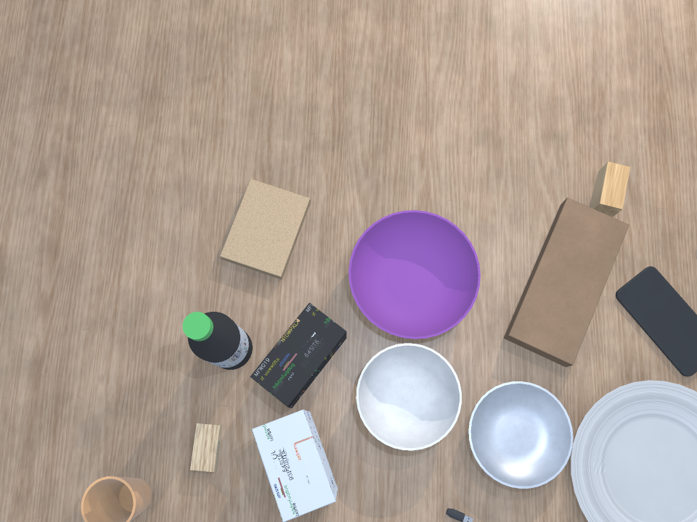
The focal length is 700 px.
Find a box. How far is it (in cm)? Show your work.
Pixel: (266, 228)
Edge pixels: (250, 268), (280, 188)
Apparent span = √((280 - 250)² + (268 - 188)²) = 85 px
Physical span ≈ 12.4 cm
Distance = focal length × physical span / apparent span = 700 × 12.4 / 85 = 102.1 cm
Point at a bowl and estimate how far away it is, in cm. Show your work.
Pixel: (520, 434)
Edge pixels: (482, 396), (559, 473)
Apparent span = √((559 - 482)² + (473 - 396)²) = 109 px
Physical span ≈ 13.8 cm
Distance = focal length × physical span / apparent span = 700 × 13.8 / 109 = 88.6 cm
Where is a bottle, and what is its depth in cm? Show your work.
Pixel: (218, 339)
Edge pixels: (206, 360), (227, 316)
Apparent span = √((227 - 206)² + (360 - 316)²) = 49 px
Physical span ≈ 5.7 cm
Distance = focal length × physical span / apparent span = 700 × 5.7 / 49 = 81.4 cm
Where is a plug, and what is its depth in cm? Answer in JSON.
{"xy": [458, 515], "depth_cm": 91.6}
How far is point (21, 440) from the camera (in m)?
0.947
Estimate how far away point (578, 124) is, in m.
1.054
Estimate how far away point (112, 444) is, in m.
0.946
